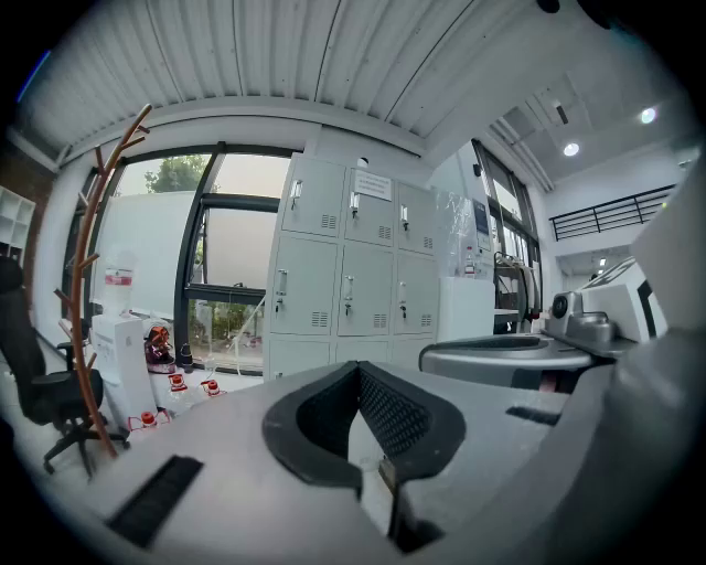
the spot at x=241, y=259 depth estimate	134.1 centimeters
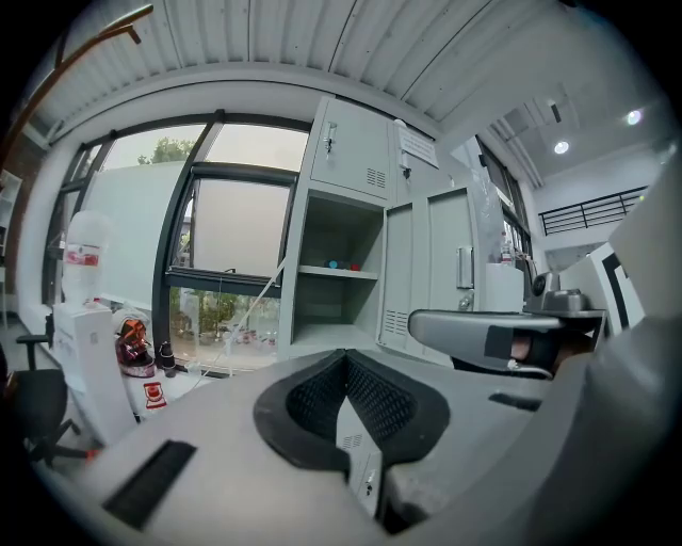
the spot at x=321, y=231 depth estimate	80.2 centimeters
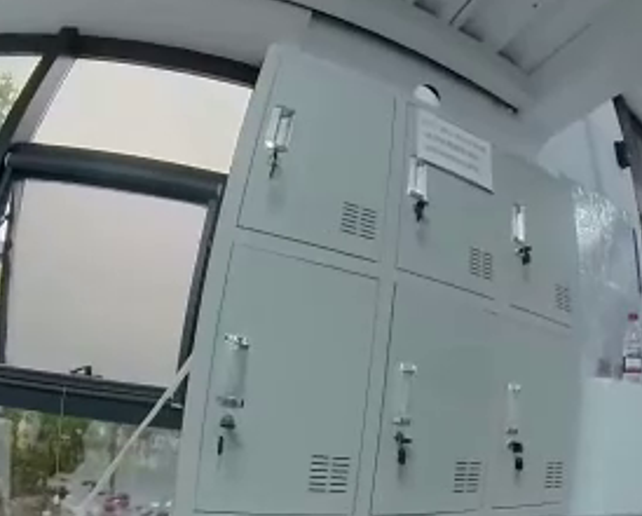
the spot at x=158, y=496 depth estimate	121.4 centimeters
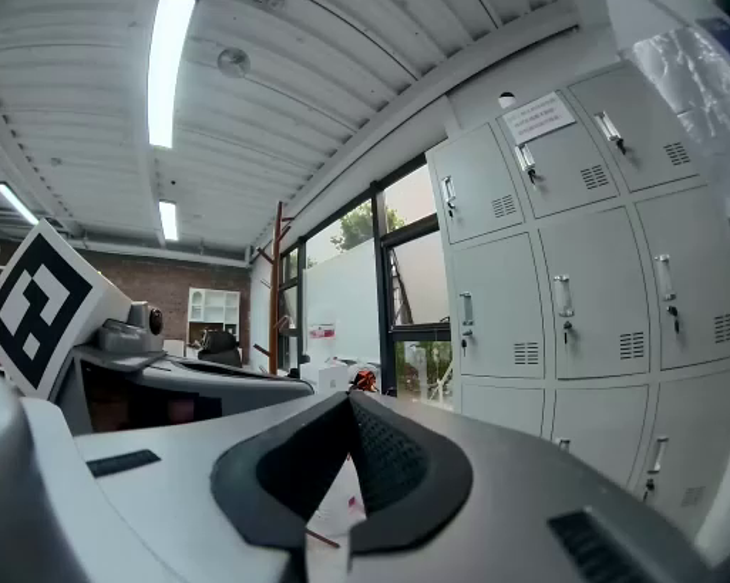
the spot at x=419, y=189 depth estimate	178.6 centimeters
